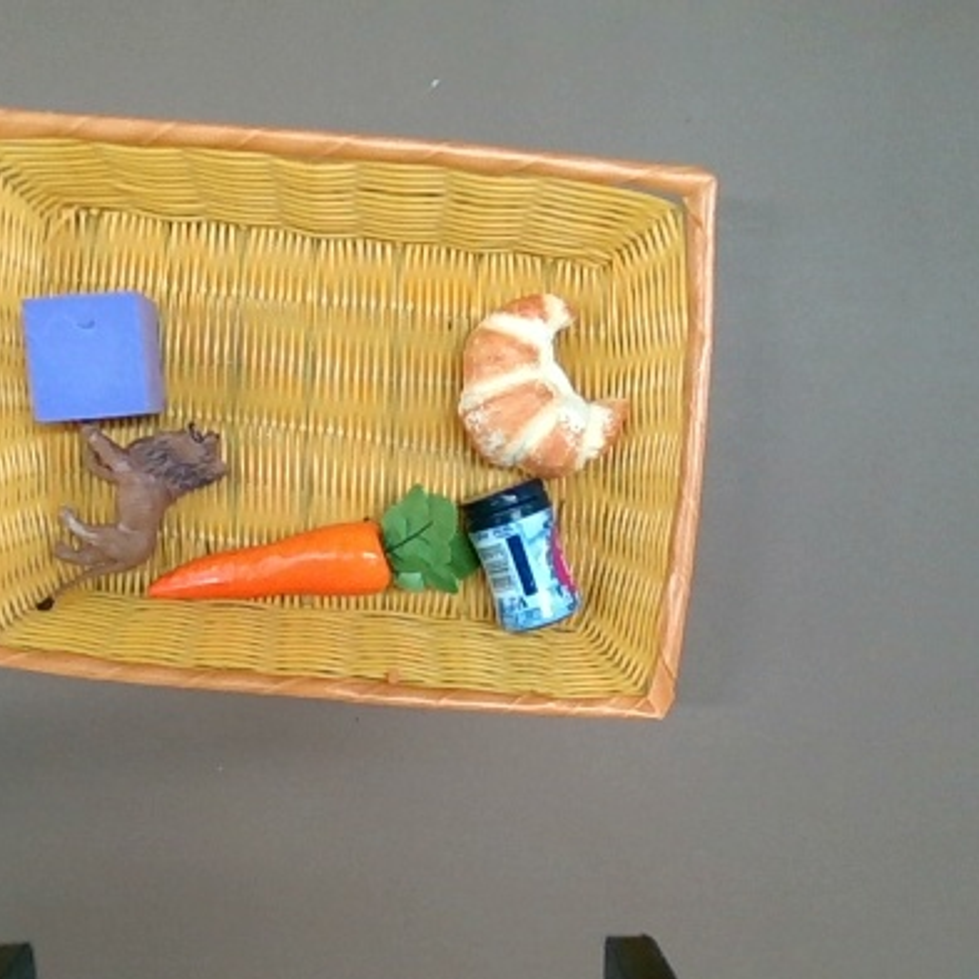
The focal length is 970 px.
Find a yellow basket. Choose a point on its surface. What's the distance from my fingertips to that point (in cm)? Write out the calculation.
Where the fingertips would meet: pixel (326, 952), depth: about 16.4 cm
Yellow basket: pixel (320, 272), depth: about 54.0 cm
Forward = object depth - fingertip depth = 54.0 - 16.4 = 37.6 cm
Right of the fingertips: about -2.8 cm
Down from the fingertips: about -24.4 cm
Distance = sqrt(forward^2 + right^2 + down^2) = sqrt(37.6^2 + (-2.8)^2 + (-24.4)^2) = 44.9 cm
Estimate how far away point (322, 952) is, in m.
0.600
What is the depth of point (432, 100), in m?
0.528
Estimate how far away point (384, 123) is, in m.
0.530
